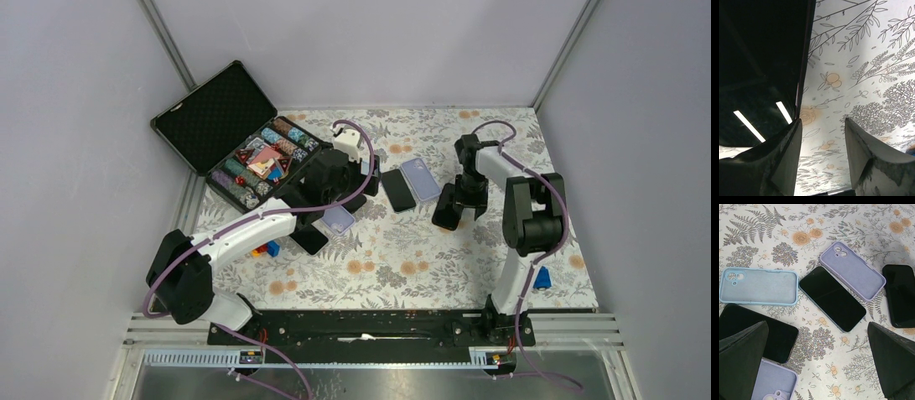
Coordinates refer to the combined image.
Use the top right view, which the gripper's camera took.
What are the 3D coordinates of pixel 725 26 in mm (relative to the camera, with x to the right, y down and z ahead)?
(-51, -40, 101)

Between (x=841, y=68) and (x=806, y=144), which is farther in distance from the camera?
(x=806, y=144)

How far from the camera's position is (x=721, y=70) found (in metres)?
0.122

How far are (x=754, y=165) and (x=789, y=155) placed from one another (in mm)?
43

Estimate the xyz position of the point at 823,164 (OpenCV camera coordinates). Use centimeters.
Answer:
(1.0, 9.4, 25.0)

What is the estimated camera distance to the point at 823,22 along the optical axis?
10.8 centimetres

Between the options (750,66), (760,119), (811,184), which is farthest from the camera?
(811,184)

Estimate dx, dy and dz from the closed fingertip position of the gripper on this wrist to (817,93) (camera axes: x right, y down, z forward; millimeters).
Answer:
(-5, -24, 2)

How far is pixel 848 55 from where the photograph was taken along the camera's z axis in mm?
127

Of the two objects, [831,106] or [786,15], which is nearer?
[786,15]

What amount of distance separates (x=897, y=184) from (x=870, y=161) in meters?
0.018

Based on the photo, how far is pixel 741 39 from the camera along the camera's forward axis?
10.8 centimetres

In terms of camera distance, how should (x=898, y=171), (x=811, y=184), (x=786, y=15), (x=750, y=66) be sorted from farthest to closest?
(x=811, y=184)
(x=750, y=66)
(x=786, y=15)
(x=898, y=171)

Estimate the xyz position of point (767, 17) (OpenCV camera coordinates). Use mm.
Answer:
(-28, -45, 101)

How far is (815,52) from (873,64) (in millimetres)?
48

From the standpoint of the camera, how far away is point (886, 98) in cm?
16.6

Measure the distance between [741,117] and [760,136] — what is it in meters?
0.034

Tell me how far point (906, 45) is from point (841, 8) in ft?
0.193

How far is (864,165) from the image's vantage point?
7.1 centimetres

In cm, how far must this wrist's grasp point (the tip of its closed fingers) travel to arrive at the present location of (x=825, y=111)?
2.0

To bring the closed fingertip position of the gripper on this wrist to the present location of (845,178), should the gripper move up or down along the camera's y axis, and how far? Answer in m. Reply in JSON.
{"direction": "down", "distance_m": 0.118}

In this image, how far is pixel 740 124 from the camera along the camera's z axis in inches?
6.46

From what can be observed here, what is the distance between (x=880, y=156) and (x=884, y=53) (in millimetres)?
87

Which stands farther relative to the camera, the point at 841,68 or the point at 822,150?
the point at 822,150

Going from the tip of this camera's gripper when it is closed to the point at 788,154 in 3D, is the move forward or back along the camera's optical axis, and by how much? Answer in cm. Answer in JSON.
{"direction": "back", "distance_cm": 6.1}

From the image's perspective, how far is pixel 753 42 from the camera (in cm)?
11.1

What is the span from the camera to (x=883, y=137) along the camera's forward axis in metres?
0.218
